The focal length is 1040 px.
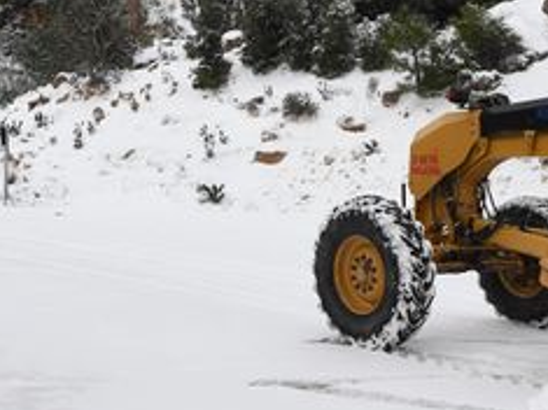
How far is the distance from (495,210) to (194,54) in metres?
12.1

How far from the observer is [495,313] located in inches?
302

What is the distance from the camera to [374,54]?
1679 cm

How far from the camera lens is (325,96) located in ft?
54.6

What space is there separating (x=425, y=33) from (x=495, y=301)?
8217 millimetres

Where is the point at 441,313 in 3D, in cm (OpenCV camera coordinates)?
(127, 83, 784)

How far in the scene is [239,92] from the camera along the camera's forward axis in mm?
17975

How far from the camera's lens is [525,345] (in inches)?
263

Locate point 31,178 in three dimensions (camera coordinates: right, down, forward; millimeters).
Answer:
(-3703, -429, 16989)

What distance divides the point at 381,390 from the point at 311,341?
1.32 m

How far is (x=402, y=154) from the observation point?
1461 centimetres

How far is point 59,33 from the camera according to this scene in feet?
73.6

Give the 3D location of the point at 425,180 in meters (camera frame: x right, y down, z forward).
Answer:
(1.04, -0.17, 7.09)

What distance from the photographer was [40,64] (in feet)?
76.1

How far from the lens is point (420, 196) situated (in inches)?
281

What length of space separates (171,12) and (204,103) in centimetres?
845

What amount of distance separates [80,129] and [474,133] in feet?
40.7
